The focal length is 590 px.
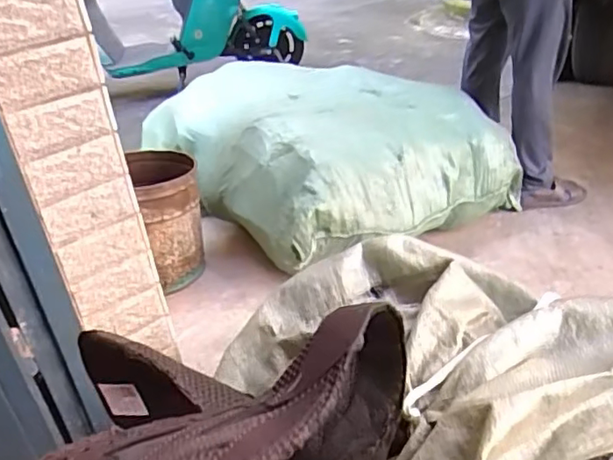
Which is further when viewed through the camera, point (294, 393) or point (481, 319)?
point (481, 319)

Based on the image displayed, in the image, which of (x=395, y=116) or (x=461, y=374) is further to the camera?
(x=395, y=116)

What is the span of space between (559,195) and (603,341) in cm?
123.2

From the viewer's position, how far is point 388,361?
0.336 metres

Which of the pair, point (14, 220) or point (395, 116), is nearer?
point (14, 220)

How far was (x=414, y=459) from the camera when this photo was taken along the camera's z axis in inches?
27.97

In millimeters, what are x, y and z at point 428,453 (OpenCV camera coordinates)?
(145, 265, 705)

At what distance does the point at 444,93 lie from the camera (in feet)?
5.869

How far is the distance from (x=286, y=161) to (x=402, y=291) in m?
0.613

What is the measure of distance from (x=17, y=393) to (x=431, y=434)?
1.810ft

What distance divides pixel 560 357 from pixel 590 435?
0.447 feet

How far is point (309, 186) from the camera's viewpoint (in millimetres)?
1399

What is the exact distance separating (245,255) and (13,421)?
3.322 feet

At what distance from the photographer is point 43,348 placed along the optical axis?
0.846 metres

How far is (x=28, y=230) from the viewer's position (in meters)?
0.781

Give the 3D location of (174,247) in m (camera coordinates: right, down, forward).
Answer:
(-0.342, 0.046, 1.537)

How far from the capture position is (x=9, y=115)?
71.4cm

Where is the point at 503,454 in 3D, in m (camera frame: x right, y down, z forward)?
(0.229, 0.260, 0.688)

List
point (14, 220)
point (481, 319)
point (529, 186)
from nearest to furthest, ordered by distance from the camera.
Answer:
point (14, 220) → point (481, 319) → point (529, 186)

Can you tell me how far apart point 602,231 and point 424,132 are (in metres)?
0.626

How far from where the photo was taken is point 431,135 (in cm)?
163.4

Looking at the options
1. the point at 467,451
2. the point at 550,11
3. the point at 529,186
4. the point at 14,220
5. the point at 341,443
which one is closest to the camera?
the point at 341,443

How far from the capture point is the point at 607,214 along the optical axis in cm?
187.3
